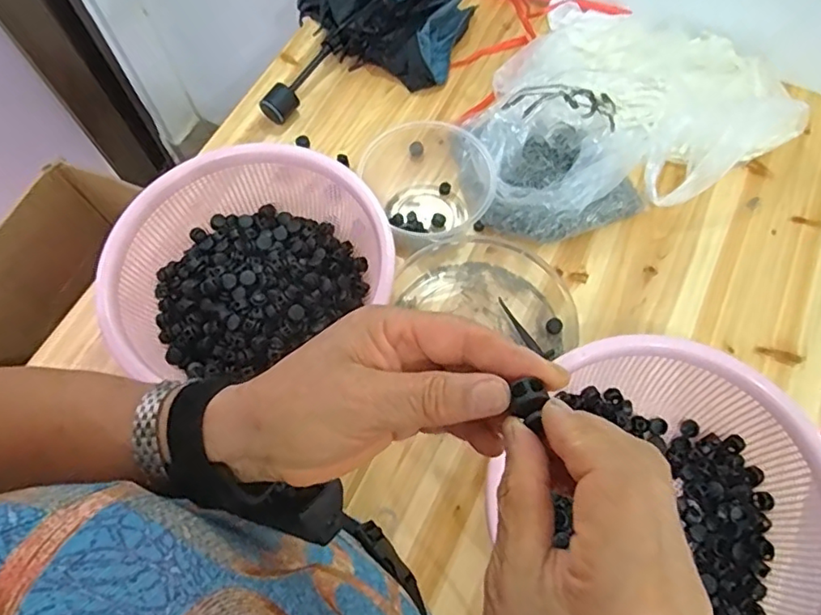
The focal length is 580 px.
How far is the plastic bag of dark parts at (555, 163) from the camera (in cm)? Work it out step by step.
Endpoints: (473, 134), (642, 134)
Real span ≈ 19.4 cm
Span in the image = 642 − 473 = 169 px
Distance = focal length × real span ÷ span in the image = 580 × 19.4 ÷ 169 = 66.6 cm
